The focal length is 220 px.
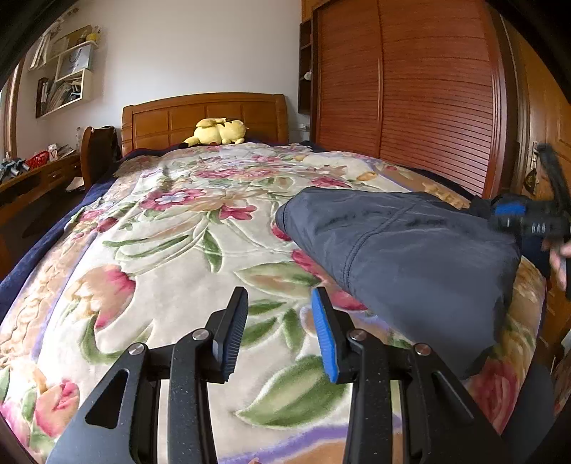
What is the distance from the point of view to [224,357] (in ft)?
0.22

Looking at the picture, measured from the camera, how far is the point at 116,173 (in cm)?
100.6

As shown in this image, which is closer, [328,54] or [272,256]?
[272,256]

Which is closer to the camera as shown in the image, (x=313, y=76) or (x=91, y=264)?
(x=91, y=264)

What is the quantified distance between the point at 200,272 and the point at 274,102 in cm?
189.5

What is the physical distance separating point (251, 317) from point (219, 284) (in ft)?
0.24

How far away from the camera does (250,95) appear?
5.252 ft

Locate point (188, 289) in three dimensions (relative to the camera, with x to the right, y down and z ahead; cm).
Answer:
(-12.0, 6.4, 26.6)

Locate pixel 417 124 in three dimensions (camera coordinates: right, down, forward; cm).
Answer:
(65.5, -55.4, 80.9)

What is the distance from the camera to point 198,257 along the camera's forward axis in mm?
334

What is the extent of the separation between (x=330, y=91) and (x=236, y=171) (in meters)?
1.08

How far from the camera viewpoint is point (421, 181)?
0.68 meters

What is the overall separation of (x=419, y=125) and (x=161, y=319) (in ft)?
3.86

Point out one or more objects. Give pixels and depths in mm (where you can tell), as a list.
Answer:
- floral blanket [171,278]: 284 mm
- headboard [205,114]: 1501 mm
- dark garment [403,250]

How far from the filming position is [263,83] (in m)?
1.63

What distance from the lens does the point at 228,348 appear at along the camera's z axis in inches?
2.78

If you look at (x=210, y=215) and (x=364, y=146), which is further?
(x=364, y=146)

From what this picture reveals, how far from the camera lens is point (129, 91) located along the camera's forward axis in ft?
3.90
